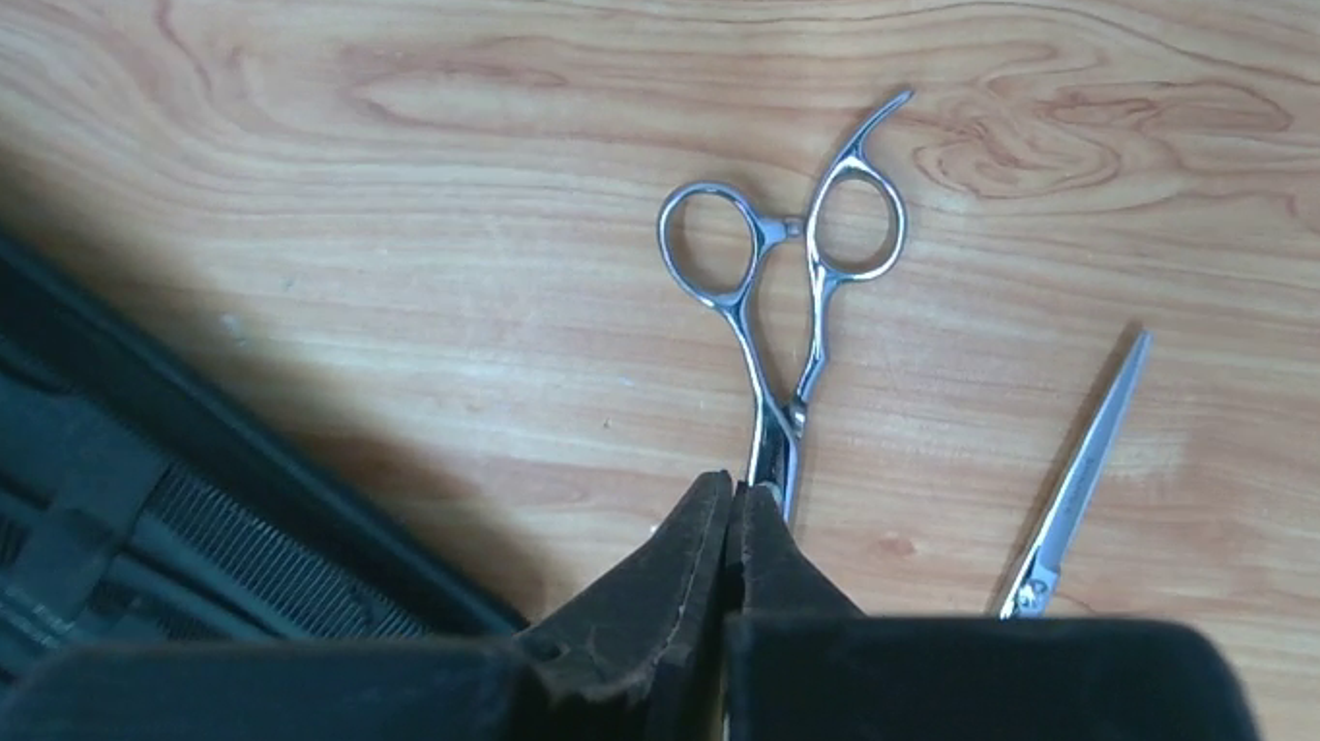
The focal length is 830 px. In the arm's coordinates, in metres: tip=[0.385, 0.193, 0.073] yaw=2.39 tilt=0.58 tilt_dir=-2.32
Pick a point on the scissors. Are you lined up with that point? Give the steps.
Scissors: at (782, 414)
Spot straight below the gripper: (745, 399)
Offset right in the image ≈ 0.009 m
Offset up in the image ≈ -0.004 m
Image right, in the arm's axes = (cos(yaw), sin(yaw)) = (cos(2.39), sin(2.39)) = (-0.731, 0.683)
Image up, in the arm's axes = (-sin(yaw), cos(yaw)) = (-0.683, -0.731)
Move = offset right · image right + offset up · image up = 0.009 · (-0.731, 0.683) + (-0.004) · (-0.683, -0.731) = (-0.004, 0.009) m
Target = tip + move = (0.385, 0.193) + (-0.004, 0.009) = (0.381, 0.202) m
Length of the move = √((-0.004)² + 0.009²) = 0.010 m
Lined up (within 0.02 m)? 0.010 < 0.02, so yes
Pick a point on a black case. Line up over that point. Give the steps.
Black case: at (155, 527)
Spot straight below the gripper: (745, 399)
Offset right in the image ≈ -0.145 m
Offset up in the image ≈ -0.027 m
Image right, in the arm's axes = (cos(yaw), sin(yaw)) = (cos(2.39), sin(2.39)) = (-0.731, 0.683)
Image up, in the arm's axes = (-sin(yaw), cos(yaw)) = (-0.683, -0.731)
Move = offset right · image right + offset up · image up = -0.145 · (-0.731, 0.683) + (-0.027) · (-0.683, -0.731) = (0.124, -0.079) m
Target = tip + move = (0.385, 0.193) + (0.124, -0.079) = (0.509, 0.114) m
Length of the move = √(0.124² + (-0.079)²) = 0.147 m
Lined up already (within 0.02 m)? 0.147 ≥ 0.02, so no
